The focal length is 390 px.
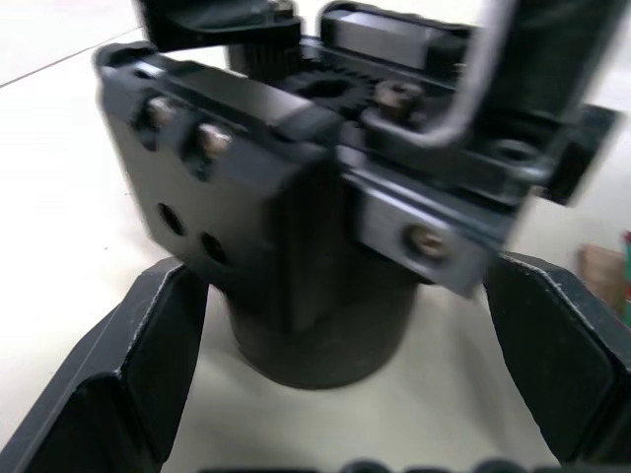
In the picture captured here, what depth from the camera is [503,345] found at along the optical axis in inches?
3.39

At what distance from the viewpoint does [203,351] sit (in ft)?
0.316

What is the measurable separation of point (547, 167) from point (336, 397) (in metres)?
0.066

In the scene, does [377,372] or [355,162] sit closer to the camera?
[355,162]

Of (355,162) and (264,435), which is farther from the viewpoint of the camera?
(264,435)

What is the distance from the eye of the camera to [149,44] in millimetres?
72

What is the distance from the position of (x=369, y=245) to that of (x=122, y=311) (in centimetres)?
4.3

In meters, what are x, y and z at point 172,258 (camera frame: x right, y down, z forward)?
(-0.030, 0.005, 0.082)

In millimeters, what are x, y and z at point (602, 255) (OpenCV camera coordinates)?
(84, 6, 111)

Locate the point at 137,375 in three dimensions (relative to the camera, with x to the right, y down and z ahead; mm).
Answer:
(-28, 22, 60)

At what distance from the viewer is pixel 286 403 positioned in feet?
0.292

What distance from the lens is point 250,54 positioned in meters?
0.073

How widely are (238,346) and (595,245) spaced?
108 mm

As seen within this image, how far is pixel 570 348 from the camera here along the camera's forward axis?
0.209ft

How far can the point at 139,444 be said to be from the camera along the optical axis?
0.207 ft

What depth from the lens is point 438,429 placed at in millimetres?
84

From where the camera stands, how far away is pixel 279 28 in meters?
0.072

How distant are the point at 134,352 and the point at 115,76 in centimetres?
4.6

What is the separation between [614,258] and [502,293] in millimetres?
53

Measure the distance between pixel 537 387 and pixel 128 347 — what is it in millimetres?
73
